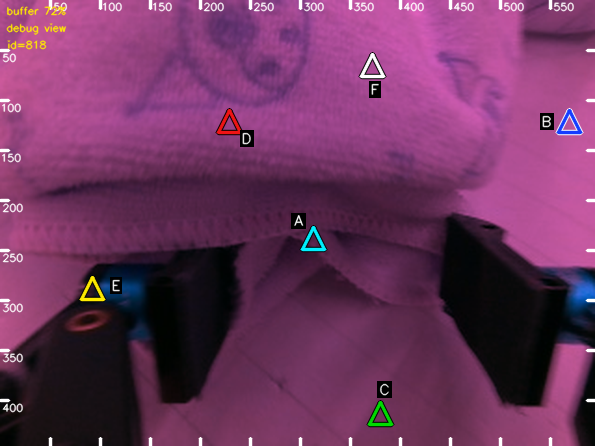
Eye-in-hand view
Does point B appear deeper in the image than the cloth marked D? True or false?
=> true
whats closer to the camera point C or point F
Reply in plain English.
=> Point F is in front.
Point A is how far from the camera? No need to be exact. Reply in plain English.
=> Its depth is about 3 inches.
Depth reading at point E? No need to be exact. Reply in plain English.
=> It's 3 inches away.
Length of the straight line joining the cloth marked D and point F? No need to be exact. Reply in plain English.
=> My estimate is 1 inch.
